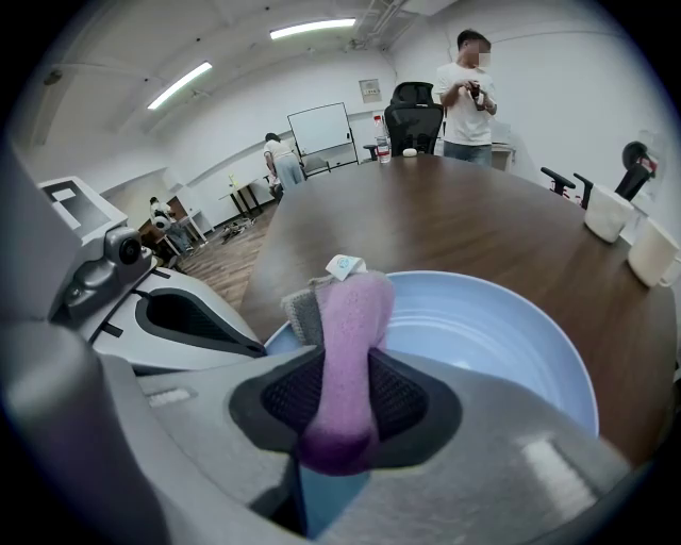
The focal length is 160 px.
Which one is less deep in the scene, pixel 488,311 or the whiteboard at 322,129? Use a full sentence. When pixel 488,311 and the whiteboard at 322,129 are compared by distance to the camera, the closer is pixel 488,311.
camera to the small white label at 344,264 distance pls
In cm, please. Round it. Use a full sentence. The z-distance from the camera to the small white label at 344,264 is 12 cm.
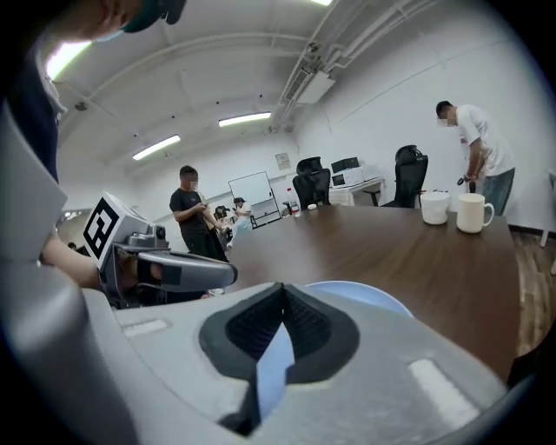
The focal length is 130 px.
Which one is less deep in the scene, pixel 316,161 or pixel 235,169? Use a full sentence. When pixel 316,161 and pixel 235,169 are compared by distance to the camera, the closer is pixel 316,161.
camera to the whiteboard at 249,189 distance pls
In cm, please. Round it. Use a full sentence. The z-distance from the camera to the whiteboard at 249,189 is 413 cm.
